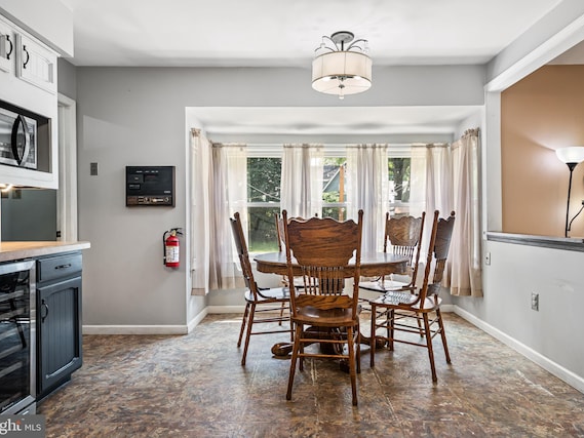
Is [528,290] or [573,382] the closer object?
[573,382]

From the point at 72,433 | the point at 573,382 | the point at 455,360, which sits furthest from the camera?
the point at 455,360

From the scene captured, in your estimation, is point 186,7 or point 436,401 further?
point 186,7

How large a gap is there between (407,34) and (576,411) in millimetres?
2760

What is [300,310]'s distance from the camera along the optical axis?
2.70 meters

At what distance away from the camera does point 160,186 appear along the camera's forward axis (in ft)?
13.0

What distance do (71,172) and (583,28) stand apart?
4.10 m

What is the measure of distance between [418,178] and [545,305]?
2.20 meters

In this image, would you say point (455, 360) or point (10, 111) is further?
point (455, 360)

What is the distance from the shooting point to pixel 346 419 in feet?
7.39

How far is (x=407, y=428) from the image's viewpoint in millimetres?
2144

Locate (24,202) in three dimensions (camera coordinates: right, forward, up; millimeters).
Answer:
(-2869, 4699, 176)

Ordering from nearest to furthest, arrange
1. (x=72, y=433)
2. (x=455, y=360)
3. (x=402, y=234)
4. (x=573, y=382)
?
1. (x=72, y=433)
2. (x=573, y=382)
3. (x=455, y=360)
4. (x=402, y=234)

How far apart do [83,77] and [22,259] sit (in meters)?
2.41

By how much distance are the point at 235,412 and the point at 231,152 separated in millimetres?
3121

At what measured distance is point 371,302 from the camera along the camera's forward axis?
2977 millimetres

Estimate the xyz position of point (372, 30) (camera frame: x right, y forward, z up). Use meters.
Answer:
(0.61, 3.26, 1.43)

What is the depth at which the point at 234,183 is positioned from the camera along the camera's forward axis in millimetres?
4889

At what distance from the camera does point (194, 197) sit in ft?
14.1

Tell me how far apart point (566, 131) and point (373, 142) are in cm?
193

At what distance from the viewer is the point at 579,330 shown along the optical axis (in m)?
2.64

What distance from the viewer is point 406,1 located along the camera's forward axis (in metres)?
2.83

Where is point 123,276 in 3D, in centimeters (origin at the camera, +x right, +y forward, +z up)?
(-155, 402, -53)
